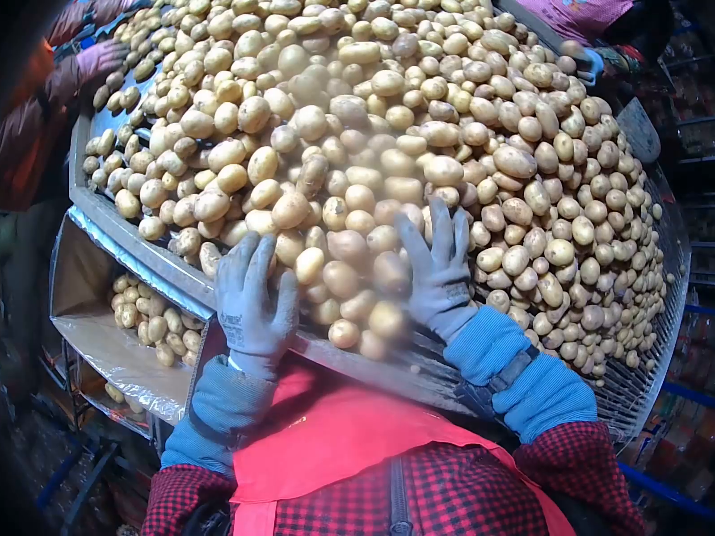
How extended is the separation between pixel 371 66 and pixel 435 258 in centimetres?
32.5

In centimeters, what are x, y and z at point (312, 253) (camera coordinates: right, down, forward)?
(-5.6, -1.8, 34.0)

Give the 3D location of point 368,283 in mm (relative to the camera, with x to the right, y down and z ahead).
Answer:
(14, 19, 358)

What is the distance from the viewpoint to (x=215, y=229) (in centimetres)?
35.3

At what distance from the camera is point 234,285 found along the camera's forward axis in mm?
284

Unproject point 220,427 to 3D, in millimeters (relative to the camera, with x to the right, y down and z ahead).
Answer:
(-169, 186, 258)

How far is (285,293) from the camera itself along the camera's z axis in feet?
1.01

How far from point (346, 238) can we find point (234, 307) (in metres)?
0.15

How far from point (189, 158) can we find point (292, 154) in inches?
6.34

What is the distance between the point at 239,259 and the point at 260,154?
14.1 cm

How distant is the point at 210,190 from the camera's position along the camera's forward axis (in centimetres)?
31.8

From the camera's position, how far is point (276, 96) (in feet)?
1.08

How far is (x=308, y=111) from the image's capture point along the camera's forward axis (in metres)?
0.33

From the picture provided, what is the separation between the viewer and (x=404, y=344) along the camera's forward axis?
0.42 meters

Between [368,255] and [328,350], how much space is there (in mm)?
134

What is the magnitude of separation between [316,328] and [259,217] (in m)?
0.18

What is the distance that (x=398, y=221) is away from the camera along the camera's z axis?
0.32 meters

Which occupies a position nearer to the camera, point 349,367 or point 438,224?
point 438,224

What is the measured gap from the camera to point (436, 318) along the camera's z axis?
34.1cm
